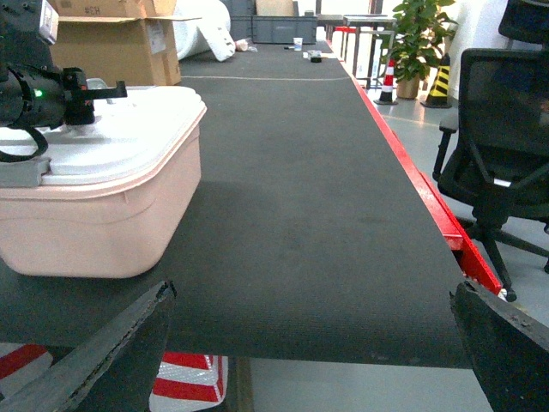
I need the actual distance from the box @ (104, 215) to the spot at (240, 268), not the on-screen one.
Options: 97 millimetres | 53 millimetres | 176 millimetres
176 millimetres
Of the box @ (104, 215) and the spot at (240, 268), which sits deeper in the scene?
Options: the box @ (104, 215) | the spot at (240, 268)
the spot at (240, 268)
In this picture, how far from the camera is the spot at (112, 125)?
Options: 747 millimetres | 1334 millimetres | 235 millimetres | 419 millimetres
419 millimetres
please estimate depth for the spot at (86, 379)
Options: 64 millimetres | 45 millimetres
64 millimetres
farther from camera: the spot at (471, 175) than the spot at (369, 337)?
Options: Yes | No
Yes
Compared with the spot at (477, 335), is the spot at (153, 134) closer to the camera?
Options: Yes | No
No
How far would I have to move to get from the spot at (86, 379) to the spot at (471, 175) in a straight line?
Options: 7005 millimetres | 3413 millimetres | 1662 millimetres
1662 millimetres
